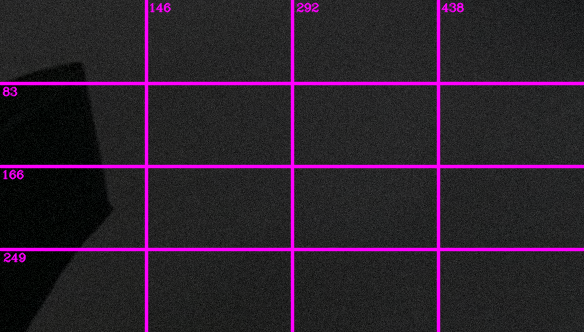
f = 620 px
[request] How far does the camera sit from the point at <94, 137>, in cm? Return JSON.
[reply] {"answer_cm": 9.3}
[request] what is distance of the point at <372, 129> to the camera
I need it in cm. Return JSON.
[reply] {"answer_cm": 15.9}
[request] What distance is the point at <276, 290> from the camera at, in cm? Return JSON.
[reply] {"answer_cm": 13.7}
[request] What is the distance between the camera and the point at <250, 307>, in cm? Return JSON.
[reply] {"answer_cm": 13.5}
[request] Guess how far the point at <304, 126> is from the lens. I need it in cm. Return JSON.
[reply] {"answer_cm": 15.8}
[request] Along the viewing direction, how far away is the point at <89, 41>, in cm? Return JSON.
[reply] {"answer_cm": 16.7}
